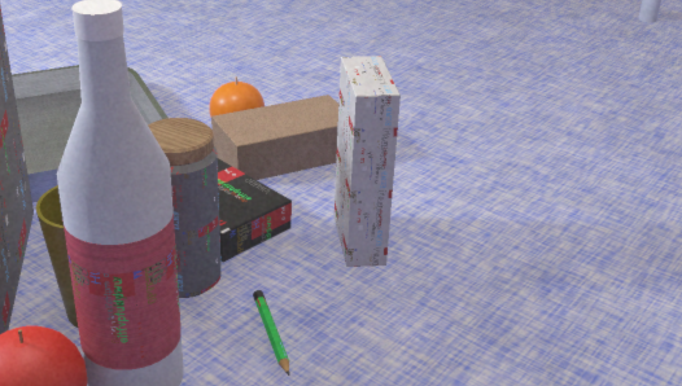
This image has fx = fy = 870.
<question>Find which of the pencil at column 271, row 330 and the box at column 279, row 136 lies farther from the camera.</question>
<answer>The box.</answer>
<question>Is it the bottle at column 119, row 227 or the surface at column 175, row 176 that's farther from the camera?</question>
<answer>The surface at column 175, row 176.</answer>
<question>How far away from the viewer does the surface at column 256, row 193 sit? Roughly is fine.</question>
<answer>0.85 m.</answer>
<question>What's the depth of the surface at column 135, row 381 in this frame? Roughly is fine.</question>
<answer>0.63 m.</answer>
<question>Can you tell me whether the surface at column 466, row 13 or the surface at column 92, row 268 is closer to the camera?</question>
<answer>The surface at column 92, row 268.</answer>
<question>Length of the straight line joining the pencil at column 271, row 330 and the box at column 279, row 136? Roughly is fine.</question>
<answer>0.28 m.</answer>
